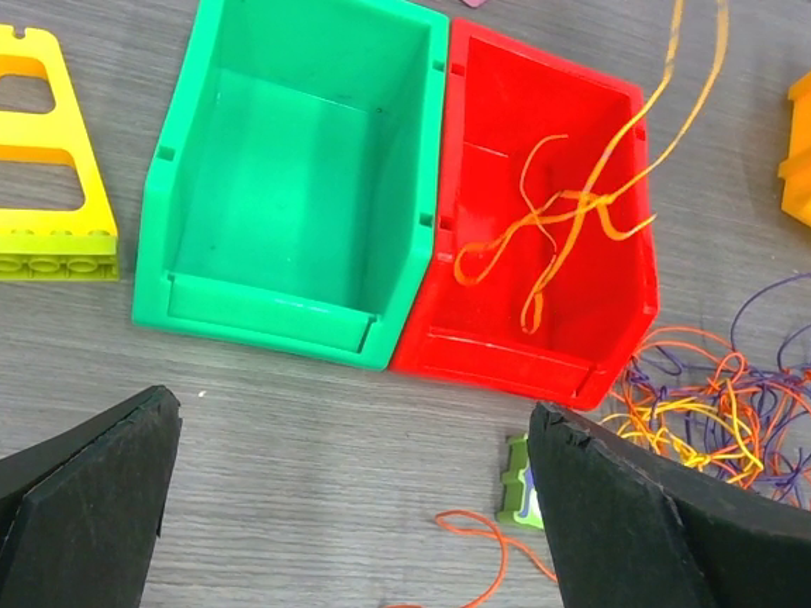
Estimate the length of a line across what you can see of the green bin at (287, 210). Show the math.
Physical size ≈ 12.1 cm
Edge pixels: (158, 141), (436, 194)
Size in the image = sqrt((436 - 158)^2 + (194 - 141)^2) = 283 px
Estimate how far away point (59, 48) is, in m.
0.310
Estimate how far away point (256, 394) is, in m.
0.305
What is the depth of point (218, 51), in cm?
29.8
